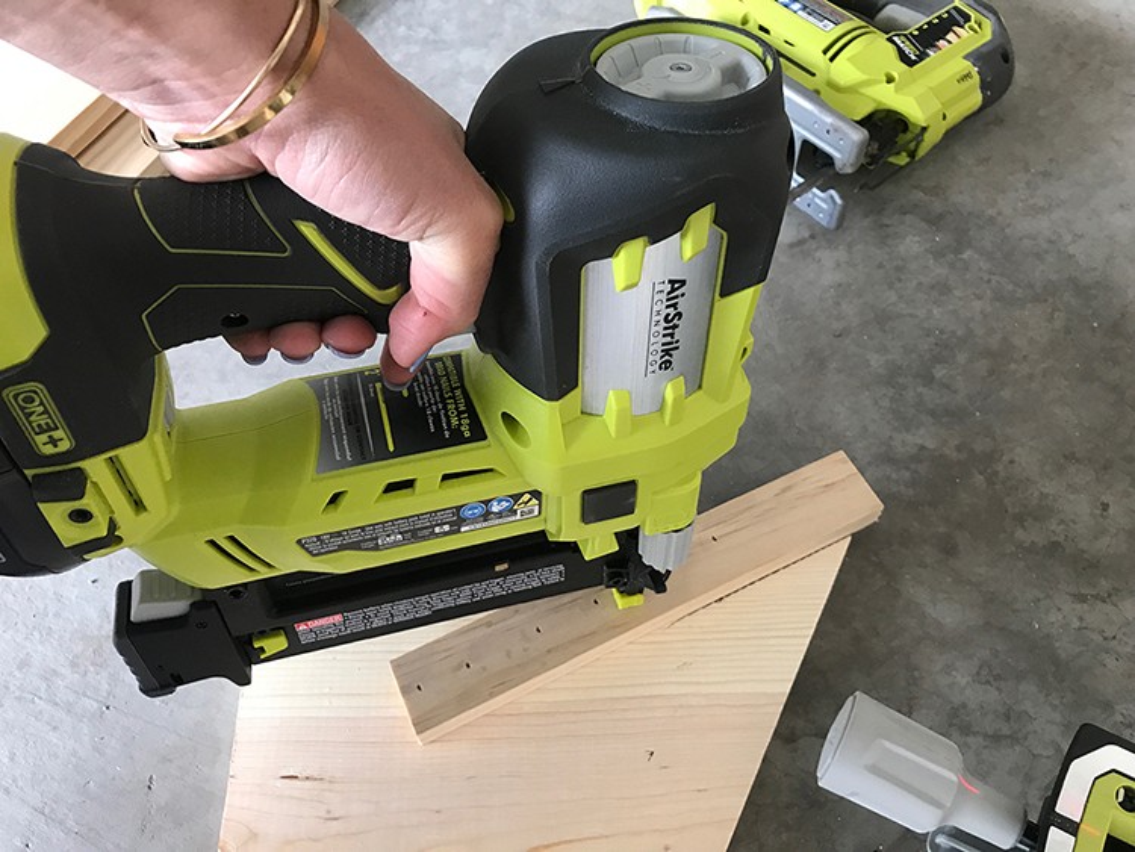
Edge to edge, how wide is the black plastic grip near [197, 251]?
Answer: 48 millimetres
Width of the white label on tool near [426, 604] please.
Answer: 9 millimetres
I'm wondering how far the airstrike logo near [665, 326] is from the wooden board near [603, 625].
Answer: 170 millimetres
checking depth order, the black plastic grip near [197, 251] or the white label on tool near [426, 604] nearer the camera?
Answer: the black plastic grip
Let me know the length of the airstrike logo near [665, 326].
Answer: 31 millimetres
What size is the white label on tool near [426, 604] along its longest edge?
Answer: 109 millimetres
